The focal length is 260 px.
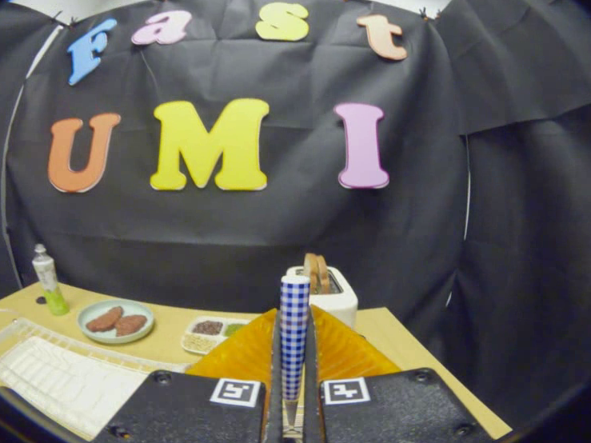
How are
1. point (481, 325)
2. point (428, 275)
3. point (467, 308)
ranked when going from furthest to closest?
point (428, 275) → point (467, 308) → point (481, 325)

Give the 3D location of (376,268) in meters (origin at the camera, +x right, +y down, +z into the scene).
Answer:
(0.263, 0.177, 0.802)

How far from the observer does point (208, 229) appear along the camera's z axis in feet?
2.340

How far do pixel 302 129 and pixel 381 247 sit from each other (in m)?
0.492

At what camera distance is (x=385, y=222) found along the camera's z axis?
79.1 cm

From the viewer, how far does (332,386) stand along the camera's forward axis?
0.062m

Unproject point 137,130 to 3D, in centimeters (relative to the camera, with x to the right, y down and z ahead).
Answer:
(-48.9, -31.5, 64.0)

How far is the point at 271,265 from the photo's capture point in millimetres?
751

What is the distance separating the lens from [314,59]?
2.289 ft

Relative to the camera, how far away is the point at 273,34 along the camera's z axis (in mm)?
660

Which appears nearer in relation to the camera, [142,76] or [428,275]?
[142,76]

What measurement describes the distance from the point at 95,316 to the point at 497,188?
1.228m

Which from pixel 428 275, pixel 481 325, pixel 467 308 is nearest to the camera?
pixel 481 325

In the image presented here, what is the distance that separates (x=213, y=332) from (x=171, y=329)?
11.5cm

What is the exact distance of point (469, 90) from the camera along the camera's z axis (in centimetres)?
65.3

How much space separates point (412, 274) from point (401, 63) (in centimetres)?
89.9

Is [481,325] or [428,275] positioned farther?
[428,275]

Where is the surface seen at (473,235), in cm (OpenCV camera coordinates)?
(61.0, 6.3, 73.3)

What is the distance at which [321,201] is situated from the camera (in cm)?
75.2

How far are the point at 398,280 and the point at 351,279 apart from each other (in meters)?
0.179

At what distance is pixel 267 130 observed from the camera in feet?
2.323

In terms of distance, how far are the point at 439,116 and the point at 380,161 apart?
0.346 metres
